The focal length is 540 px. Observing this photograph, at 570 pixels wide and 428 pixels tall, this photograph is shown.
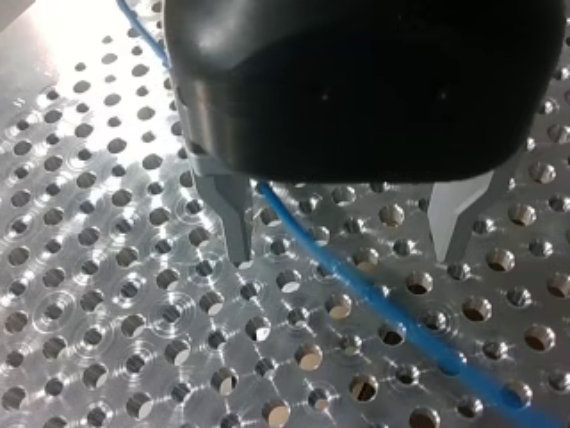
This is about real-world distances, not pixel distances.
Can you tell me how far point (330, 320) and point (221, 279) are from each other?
0.04 m

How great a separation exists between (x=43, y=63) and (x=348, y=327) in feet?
0.67

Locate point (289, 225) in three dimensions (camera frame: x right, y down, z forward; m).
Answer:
(0.002, 0.004, 0.201)

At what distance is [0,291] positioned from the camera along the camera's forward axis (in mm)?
208

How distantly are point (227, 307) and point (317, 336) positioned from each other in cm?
3.4

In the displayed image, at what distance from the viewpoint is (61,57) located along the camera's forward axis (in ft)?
0.90

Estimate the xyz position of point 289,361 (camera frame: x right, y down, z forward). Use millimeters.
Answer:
(1, 48, 175)

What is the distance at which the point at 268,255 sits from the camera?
0.20 metres

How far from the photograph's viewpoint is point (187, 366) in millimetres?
180

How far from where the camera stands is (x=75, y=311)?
0.20 meters

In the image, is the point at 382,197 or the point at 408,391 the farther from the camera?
the point at 382,197

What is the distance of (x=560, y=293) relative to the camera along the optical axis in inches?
6.89

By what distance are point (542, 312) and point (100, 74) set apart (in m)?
0.22

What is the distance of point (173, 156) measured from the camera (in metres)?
0.23

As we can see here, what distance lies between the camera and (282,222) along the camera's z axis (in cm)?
20.3

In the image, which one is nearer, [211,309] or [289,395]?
[289,395]

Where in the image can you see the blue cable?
[378,298]

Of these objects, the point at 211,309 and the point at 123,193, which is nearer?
the point at 211,309
